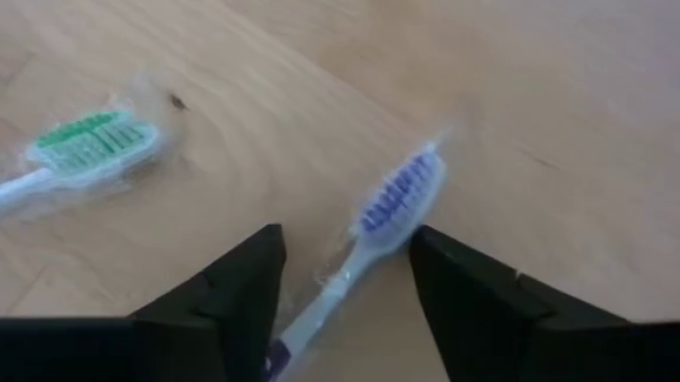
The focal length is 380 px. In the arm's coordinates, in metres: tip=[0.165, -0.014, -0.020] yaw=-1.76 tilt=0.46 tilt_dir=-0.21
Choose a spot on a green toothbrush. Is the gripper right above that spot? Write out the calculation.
Green toothbrush: pixel (53, 161)
Going straight down, the gripper lands at: (344, 239)
Offset right in the picture ≈ -0.074 m
Offset up in the picture ≈ 0.019 m
Picture right, in the arm's axes = (cos(yaw), sin(yaw)) = (cos(-1.76), sin(-1.76)) = (-0.188, -0.982)
Picture up, in the arm's axes = (-sin(yaw), cos(yaw)) = (0.982, -0.188)
Move = offset right × picture right + offset up × picture up = -0.074 × (-0.188, -0.982) + 0.019 × (0.982, -0.188) = (0.033, 0.069) m
Target = tip + move = (0.165, -0.014) + (0.033, 0.069) = (0.198, 0.055) m
Length of the move = √(0.033² + 0.069²) = 0.076 m
Lined up (within 0.02 m)? 0.076 ≥ 0.02, so no
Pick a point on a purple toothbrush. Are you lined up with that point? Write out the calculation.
Purple toothbrush: pixel (382, 226)
Going straight down, the gripper lands at: (344, 239)
Offset right in the picture ≈ 0.008 m
Offset up in the picture ≈ 0.004 m
Picture right, in the arm's axes = (cos(yaw), sin(yaw)) = (cos(-1.76), sin(-1.76)) = (-0.188, -0.982)
Picture up, in the arm's axes = (-sin(yaw), cos(yaw)) = (0.982, -0.188)
Move = offset right × picture right + offset up × picture up = 0.008 × (-0.188, -0.982) + 0.004 × (0.982, -0.188) = (0.002, -0.009) m
Target = tip + move = (0.165, -0.014) + (0.002, -0.009) = (0.167, -0.023) m
Length of the move = √(0.002² + (-0.009)²) = 0.009 m
Lined up (within 0.02 m)? 0.009 < 0.02, so yes
